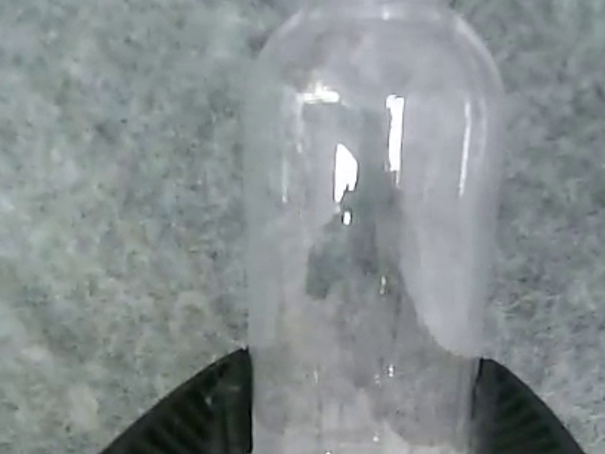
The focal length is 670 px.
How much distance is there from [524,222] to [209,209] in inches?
2.59

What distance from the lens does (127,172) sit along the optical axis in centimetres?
13.4

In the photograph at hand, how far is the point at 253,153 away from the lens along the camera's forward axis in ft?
0.412

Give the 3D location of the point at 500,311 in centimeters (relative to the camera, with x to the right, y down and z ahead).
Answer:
(4.4, 1.9, 14.5)

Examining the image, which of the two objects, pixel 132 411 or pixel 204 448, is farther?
pixel 132 411

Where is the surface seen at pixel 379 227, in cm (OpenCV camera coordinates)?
(1.3, 0.0, 11.6)

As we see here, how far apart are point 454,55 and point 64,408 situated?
0.110m

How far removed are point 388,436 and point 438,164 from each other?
0.052 metres

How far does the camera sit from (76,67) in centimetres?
12.9

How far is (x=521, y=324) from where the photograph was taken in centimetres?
14.6

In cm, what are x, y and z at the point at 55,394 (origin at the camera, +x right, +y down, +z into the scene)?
(-5.4, 3.7, 14.7)

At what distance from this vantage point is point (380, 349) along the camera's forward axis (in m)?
0.121

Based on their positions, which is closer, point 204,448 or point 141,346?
point 204,448

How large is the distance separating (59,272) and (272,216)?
49 mm

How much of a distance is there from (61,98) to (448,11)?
7.4cm

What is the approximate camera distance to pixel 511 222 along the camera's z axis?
139 mm

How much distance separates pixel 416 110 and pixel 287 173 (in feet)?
0.080

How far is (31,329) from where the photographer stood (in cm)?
14.3

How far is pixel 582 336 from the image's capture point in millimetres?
147

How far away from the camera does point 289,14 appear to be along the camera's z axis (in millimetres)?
125
